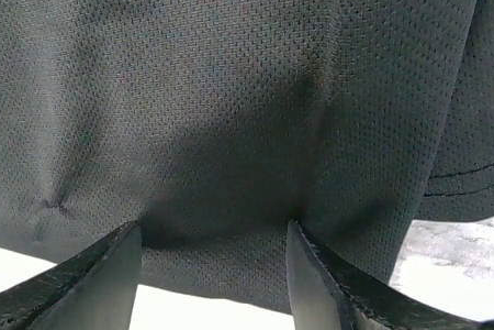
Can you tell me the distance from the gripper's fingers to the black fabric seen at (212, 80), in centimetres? 5.7 cm.
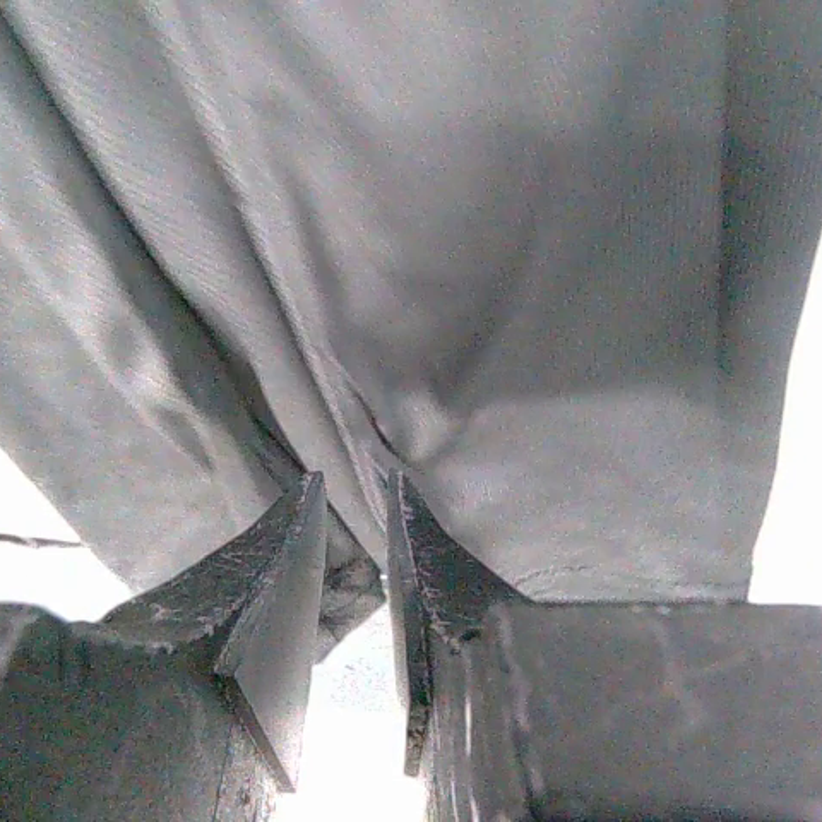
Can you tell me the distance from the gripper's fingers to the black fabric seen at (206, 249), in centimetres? 6.1 cm.
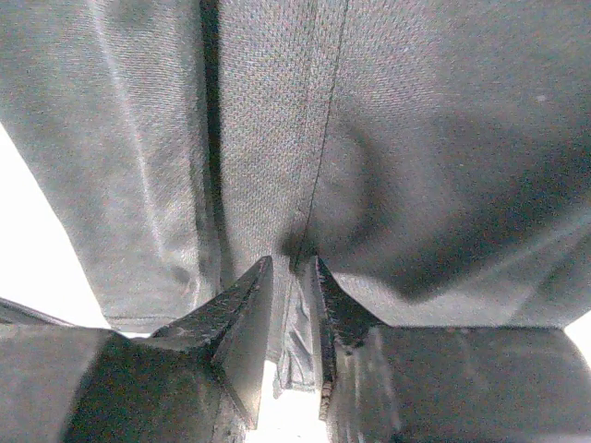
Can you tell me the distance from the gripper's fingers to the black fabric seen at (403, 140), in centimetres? 7.0 cm.
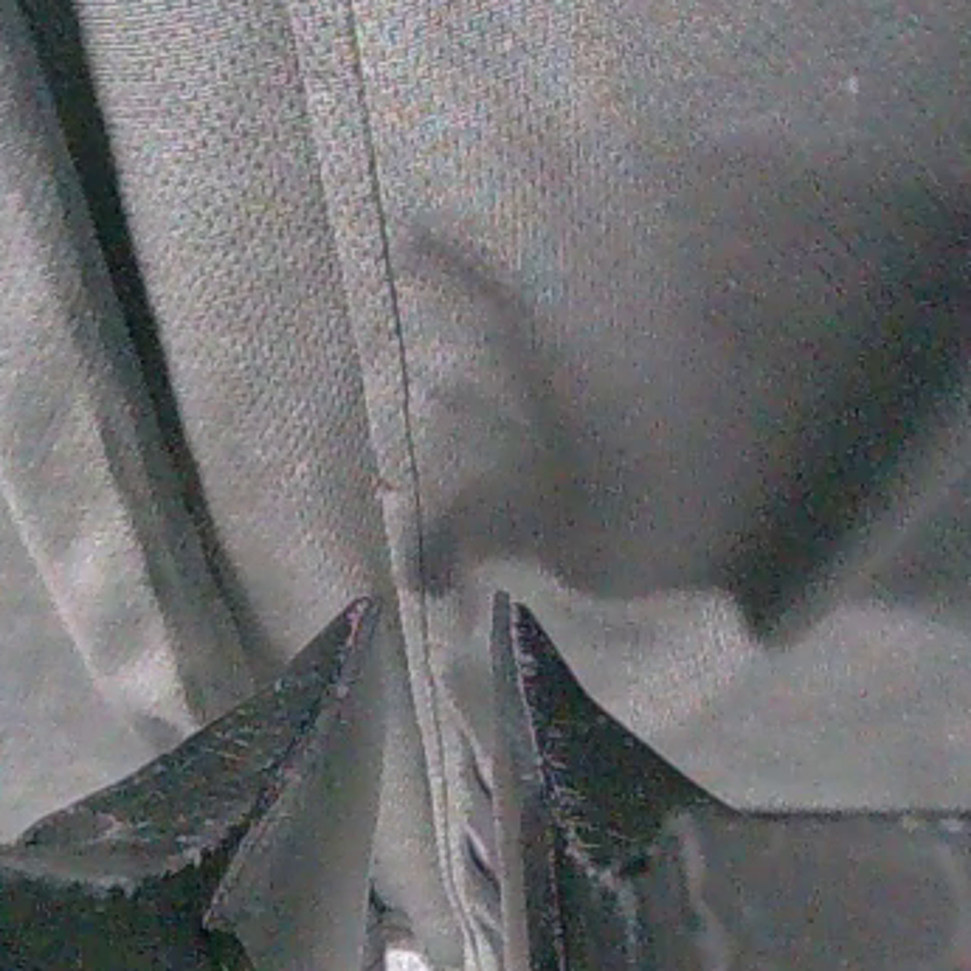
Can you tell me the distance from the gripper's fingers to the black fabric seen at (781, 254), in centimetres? 6.6 cm.
